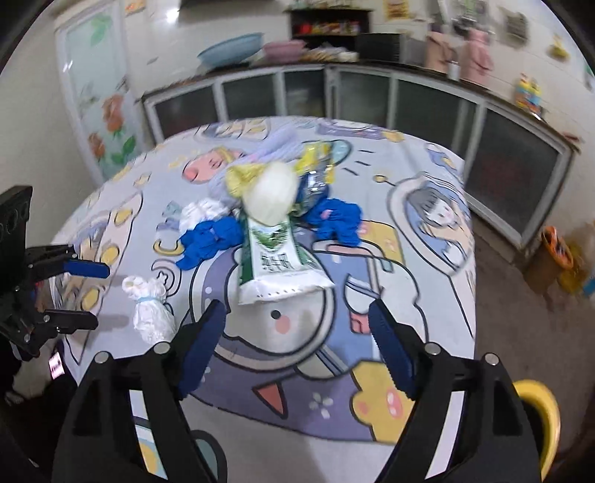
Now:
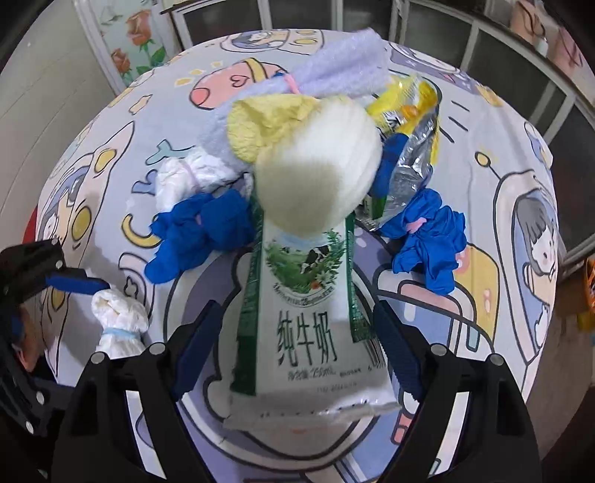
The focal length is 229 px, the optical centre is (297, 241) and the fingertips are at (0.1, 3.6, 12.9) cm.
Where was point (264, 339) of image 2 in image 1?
[255, 260]
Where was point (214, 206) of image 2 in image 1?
[220, 222]
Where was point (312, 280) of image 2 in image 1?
[275, 242]
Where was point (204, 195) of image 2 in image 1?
[213, 219]
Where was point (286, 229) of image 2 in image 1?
[260, 222]
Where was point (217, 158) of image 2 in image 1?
[218, 201]
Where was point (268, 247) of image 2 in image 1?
[251, 228]
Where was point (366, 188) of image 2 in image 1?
[292, 199]
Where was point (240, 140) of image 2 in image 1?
[232, 186]
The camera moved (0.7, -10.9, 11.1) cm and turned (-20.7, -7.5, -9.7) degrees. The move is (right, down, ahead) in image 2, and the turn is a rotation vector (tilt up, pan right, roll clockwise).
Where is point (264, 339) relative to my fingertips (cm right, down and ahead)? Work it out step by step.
In image 1: (255, 260)
Lens distortion: small
Without the rotation = (255, 260) rotated by (20.7, 7.5, 9.7) degrees = (289, 171)
Parallax in y = 171 − 339 = -168 px
Pixels from centre = 171 − 241 = -70 px
Depth = (focal length × move down − pixels from centre × move ahead) ÷ parallax = (229 × (-10.9) − (-70) × 11.1) ÷ (-168) = (-2496.1 − (-777)) ÷ (-168) = -1719.1 ÷ (-168) = 10.2 cm
Right of the camera ≈ -1.6 cm
Down from the camera ≈ 4.7 cm
Offset = (right, down, depth) − fingertips = (-1.6, 4.7, 10.2) − (0.1, 3.6, 12.9) = (-1.7, 1.1, -2.7) cm
Would closing now pinch that exact spot? maybe
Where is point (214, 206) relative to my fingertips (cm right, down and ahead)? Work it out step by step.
In image 1: (220, 222)
Lens distortion: small
Without the rotation = (220, 222) rotated by (20.7, 7.5, 9.7) degrees = (258, 123)
Parallax in y = 123 − 206 = -83 px
Pixels from centre = 123 − 241 = -118 px
Depth = (focal length × move down − pixels from centre × move ahead) ÷ parallax = (229 × (-10.9) − (-118) × 11.1) ÷ (-83) = (-2496.1 − (-1309.8)) ÷ (-83) = -1186.3 ÷ (-83) = 14.3 cm
Right of the camera ≈ -5.5 cm
Down from the camera ≈ -2.4 cm
Offset = (right, down, depth) − fingertips = (-5.5, -2.4, 14.3) − (0.1, 3.6, 12.9) = (-5.6, -6.0, 1.4) cm
Would closing now pinch that exact spot? no
